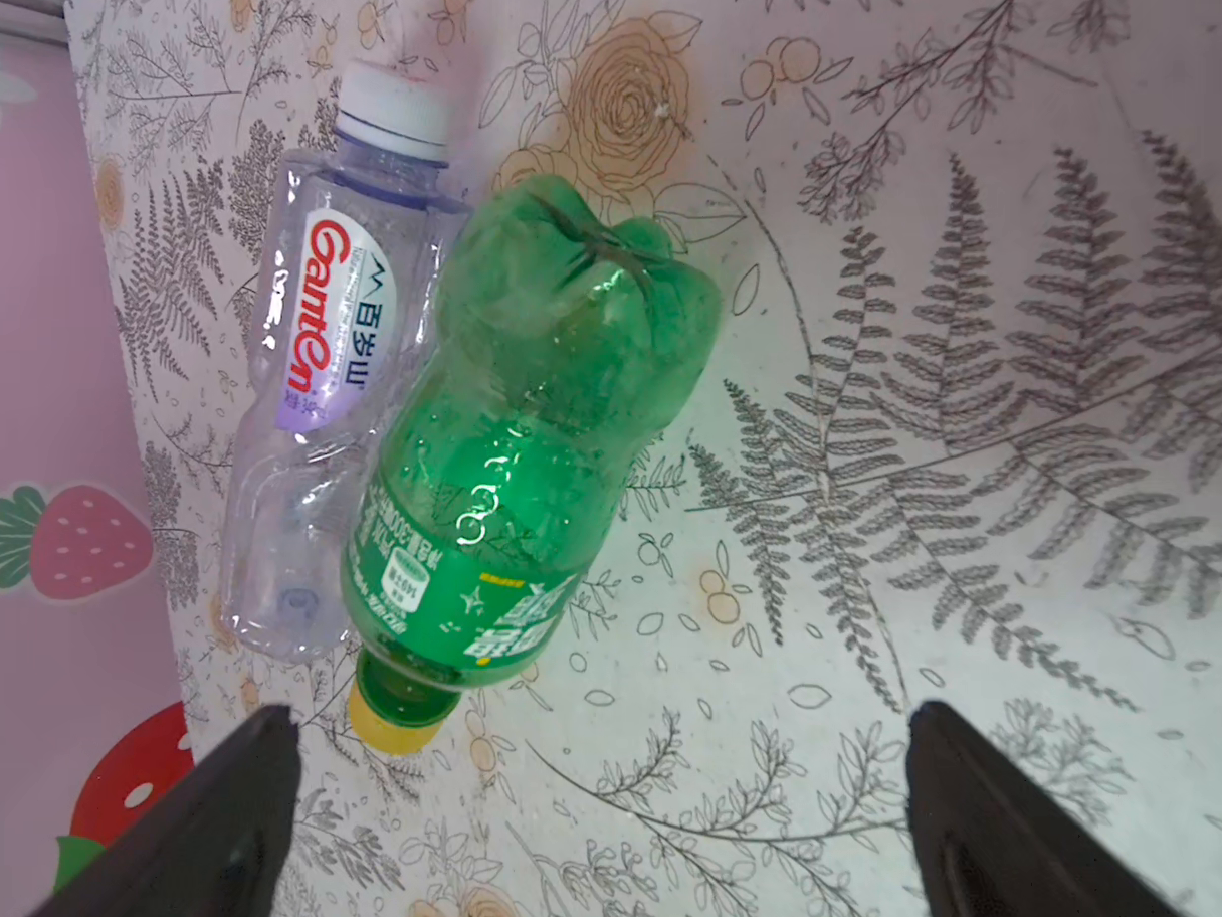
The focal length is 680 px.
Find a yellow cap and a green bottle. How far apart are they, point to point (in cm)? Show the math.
Yellow cap: pixel (385, 737), depth ≈ 19.5 cm
Green bottle: pixel (579, 318), depth ≈ 13.2 cm
Difference across the image ≈ 12.4 cm
Depth difference = 19.5 - 13.2 = 6.3 cm
Straight-line distance = √(difference across the image² + depth difference²) = √(12.4² + 6.3²) = 13.9 cm
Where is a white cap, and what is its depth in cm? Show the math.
Pixel: (391, 117)
Edges: (338, 97), (448, 125)
Span in the image = √((448 - 338)² + (125 - 97)²) = 114 px
Real span ≈ 2.9 cm
Depth = focal length · real span / span in the image = 680 · 2.9 / 114 = 17.3 cm
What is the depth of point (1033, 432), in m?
0.131
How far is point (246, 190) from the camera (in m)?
0.304
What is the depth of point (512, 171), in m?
0.208
